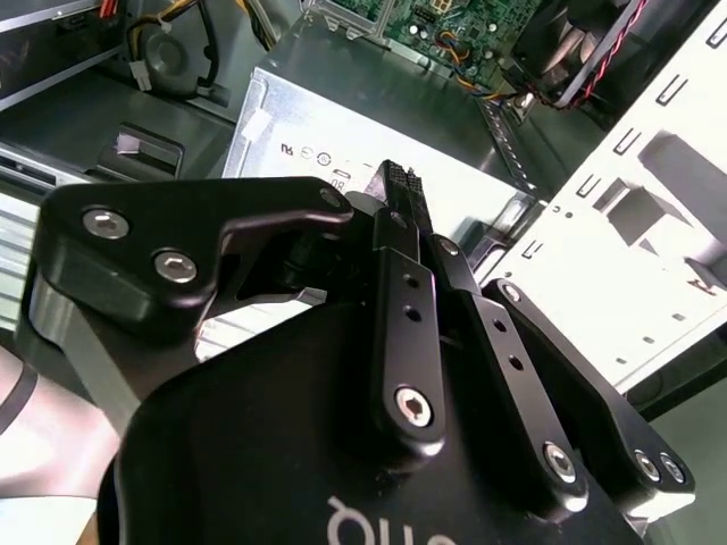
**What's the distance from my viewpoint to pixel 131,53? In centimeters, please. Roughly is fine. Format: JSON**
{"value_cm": 31}

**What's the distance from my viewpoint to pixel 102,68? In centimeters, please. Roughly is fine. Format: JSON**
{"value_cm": 32}

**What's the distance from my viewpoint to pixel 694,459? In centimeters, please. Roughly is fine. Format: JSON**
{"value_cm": 171}

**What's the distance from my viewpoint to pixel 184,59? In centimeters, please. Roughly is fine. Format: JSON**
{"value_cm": 32}

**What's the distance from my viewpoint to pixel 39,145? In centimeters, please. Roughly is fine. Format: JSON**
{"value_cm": 24}

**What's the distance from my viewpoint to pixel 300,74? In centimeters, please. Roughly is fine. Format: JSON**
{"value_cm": 20}

